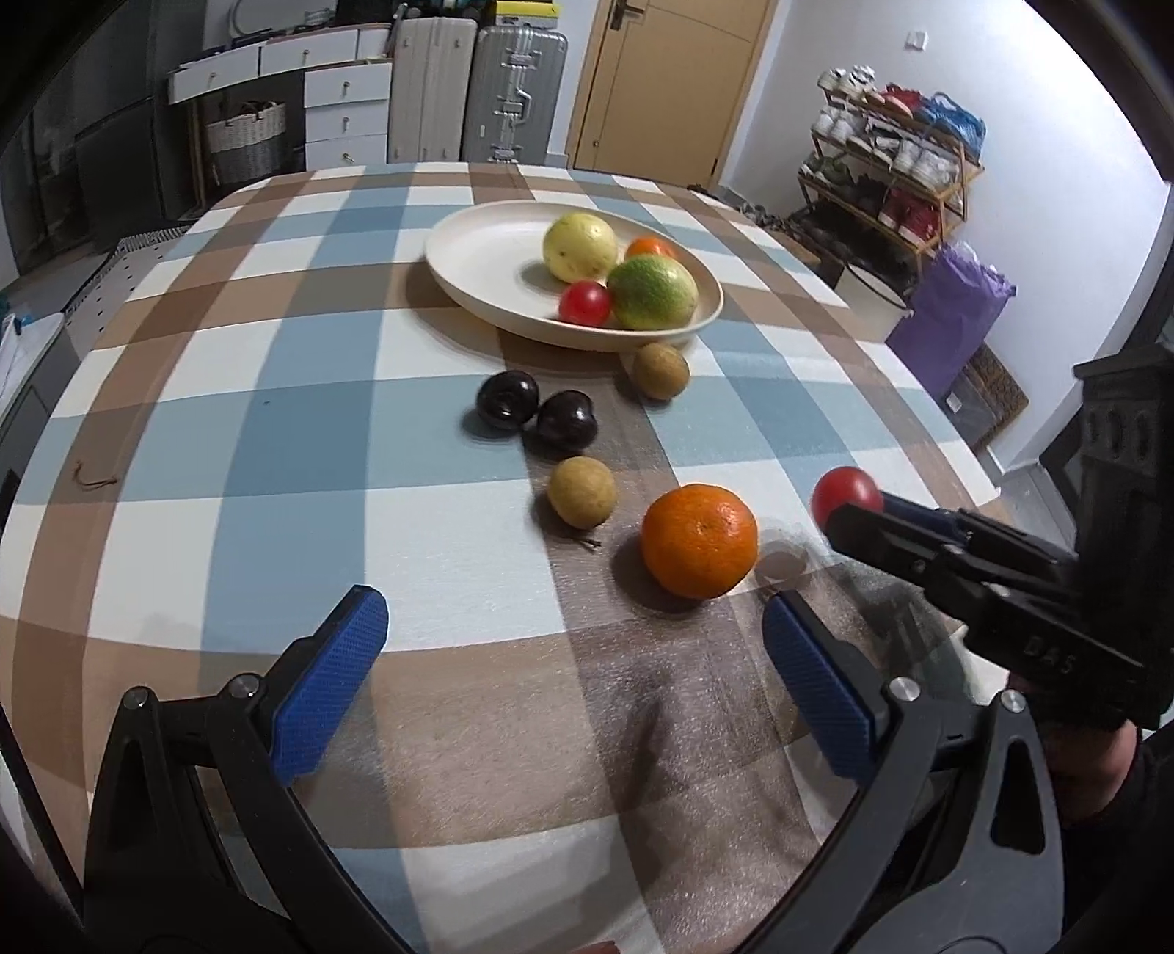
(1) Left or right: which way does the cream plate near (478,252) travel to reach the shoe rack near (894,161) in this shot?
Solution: Right
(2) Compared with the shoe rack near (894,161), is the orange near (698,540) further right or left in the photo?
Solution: Left
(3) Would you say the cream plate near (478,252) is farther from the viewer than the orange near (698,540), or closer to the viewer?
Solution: Farther
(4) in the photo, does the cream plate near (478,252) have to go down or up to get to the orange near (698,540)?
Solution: Down
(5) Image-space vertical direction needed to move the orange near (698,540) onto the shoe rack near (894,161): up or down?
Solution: Up
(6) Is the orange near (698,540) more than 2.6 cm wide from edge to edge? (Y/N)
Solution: Y
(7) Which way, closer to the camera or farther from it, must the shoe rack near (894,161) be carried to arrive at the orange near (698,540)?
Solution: Closer
